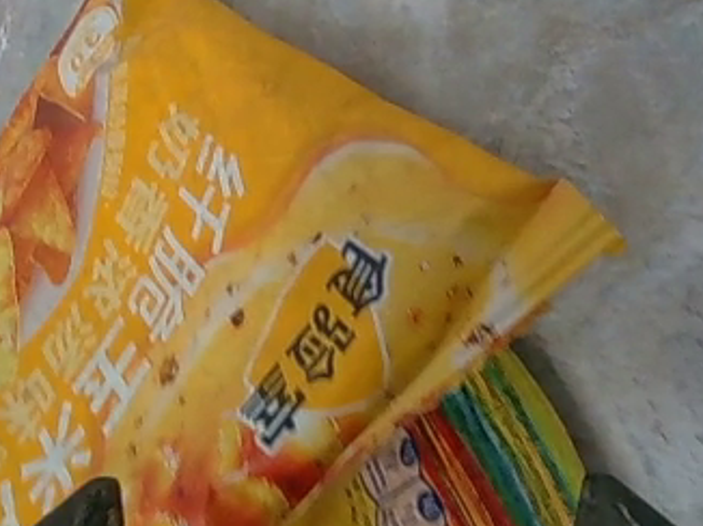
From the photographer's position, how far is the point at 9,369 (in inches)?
6.43

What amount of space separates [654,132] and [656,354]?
3.0 cm

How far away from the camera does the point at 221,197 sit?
137 millimetres

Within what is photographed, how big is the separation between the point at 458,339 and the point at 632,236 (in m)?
0.030

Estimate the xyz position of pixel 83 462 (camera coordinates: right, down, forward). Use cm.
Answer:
(-4.5, 3.4, 14.3)

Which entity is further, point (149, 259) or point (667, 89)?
point (149, 259)

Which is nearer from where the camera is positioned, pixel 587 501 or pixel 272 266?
pixel 587 501

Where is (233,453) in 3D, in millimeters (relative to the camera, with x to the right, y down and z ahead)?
(-17, 27, 123)

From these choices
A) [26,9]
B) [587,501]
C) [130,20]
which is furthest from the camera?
[26,9]

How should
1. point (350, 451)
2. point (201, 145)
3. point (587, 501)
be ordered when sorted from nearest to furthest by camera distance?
point (587, 501) < point (350, 451) < point (201, 145)

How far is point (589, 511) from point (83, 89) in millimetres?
127

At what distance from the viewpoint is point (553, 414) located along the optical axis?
12.2 cm

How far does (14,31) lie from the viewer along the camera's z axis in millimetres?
254

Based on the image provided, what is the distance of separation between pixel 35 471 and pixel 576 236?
0.345ft

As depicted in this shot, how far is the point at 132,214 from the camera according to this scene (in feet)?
0.496

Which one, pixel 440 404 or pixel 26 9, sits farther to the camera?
pixel 26 9

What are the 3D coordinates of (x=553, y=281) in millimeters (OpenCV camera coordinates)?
(24, 2, 100)

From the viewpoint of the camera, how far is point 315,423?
117 millimetres

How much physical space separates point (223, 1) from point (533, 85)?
8.0 cm

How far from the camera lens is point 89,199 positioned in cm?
16.0

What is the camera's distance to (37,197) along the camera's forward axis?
171 millimetres

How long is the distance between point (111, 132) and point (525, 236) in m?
0.089

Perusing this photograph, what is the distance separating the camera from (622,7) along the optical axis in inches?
4.41
